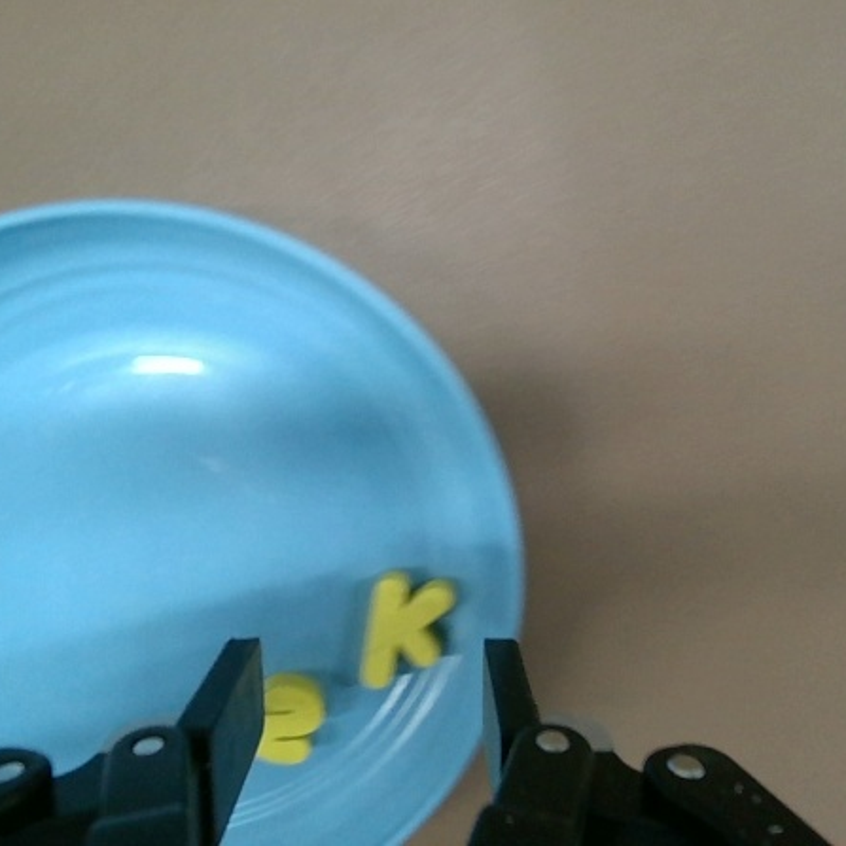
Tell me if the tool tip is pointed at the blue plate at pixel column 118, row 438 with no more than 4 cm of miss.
no

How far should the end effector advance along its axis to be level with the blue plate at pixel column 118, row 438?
41 mm

